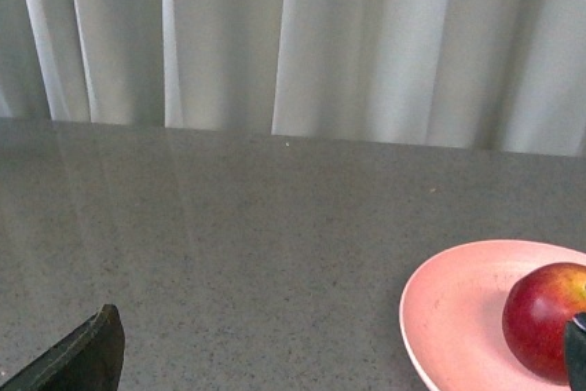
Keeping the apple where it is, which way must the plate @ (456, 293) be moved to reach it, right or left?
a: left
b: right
b

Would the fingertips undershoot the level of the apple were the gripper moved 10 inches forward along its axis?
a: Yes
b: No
b

